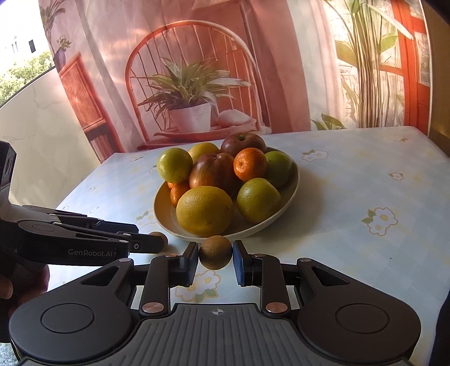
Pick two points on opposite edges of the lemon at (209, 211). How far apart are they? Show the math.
Real size: about 6.1 cm
Edges: (176, 211), (233, 211)
Size in pixels = 233 - 176 = 57 px
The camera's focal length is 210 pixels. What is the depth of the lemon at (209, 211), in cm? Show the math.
Distance from the camera = focal length * real size / size in pixels = 210 * 6.1 / 57 = 22.5 cm
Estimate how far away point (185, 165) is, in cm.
27.4
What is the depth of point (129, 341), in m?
0.042
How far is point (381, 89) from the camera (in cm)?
36.3
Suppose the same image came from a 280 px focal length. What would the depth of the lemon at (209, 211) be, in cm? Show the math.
Distance from the camera = focal length * real size / size in pixels = 280 * 6.1 / 57 = 30.0 cm
